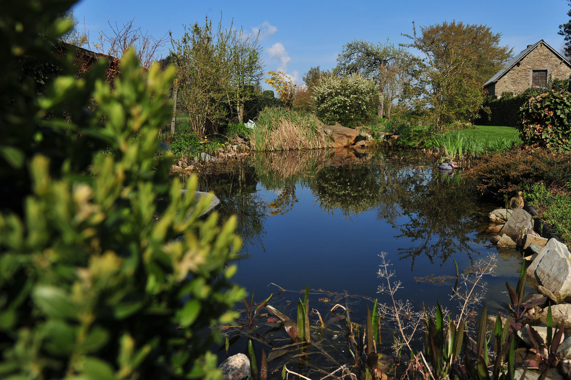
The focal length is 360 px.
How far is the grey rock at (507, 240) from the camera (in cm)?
489.8
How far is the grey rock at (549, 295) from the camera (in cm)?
343.2
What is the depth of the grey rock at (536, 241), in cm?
468.4
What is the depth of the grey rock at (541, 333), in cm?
271.9
